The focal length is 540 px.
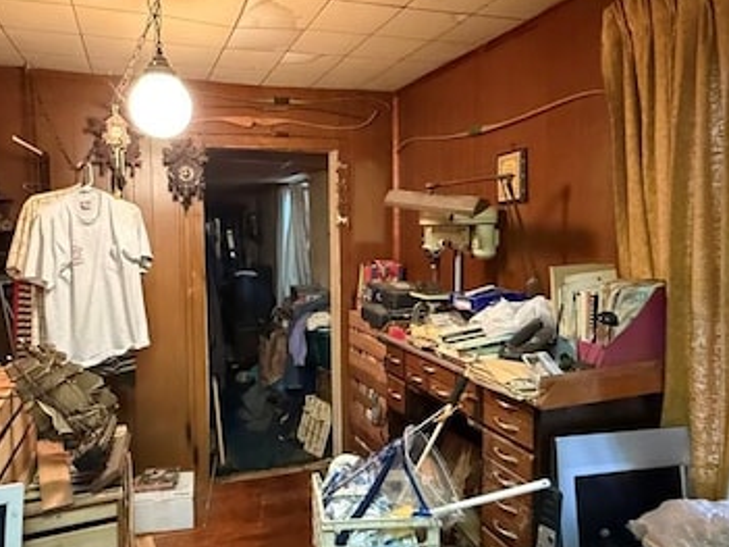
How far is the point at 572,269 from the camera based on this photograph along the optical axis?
2.21 metres

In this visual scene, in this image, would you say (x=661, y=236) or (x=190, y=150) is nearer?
(x=661, y=236)

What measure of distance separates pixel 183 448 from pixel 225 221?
357cm

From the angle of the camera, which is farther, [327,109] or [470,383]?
[327,109]

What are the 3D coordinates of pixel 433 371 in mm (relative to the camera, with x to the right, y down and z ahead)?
(276, 416, 2360)

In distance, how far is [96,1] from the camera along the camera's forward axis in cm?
206

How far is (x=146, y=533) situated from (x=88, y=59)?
8.42 feet

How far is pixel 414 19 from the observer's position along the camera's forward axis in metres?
2.48

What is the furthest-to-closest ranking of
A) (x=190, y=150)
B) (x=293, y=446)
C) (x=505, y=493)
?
(x=293, y=446)
(x=190, y=150)
(x=505, y=493)

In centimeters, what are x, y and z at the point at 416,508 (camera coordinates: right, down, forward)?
(16, 79, 187)

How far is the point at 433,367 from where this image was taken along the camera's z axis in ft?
7.74

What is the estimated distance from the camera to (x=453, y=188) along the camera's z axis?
3230mm

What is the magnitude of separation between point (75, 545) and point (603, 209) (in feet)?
7.51

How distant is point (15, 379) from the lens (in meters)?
1.75

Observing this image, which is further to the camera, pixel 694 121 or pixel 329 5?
pixel 329 5

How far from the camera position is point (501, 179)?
277 cm

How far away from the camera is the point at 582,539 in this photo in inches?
71.4

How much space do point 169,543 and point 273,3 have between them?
2625 millimetres

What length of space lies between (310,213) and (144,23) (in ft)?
9.37

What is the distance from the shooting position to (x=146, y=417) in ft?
10.5

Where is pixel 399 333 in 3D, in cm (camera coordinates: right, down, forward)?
(15, 29, 268)

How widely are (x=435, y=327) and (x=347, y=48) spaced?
1505 mm

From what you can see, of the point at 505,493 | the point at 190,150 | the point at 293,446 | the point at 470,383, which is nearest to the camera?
the point at 505,493
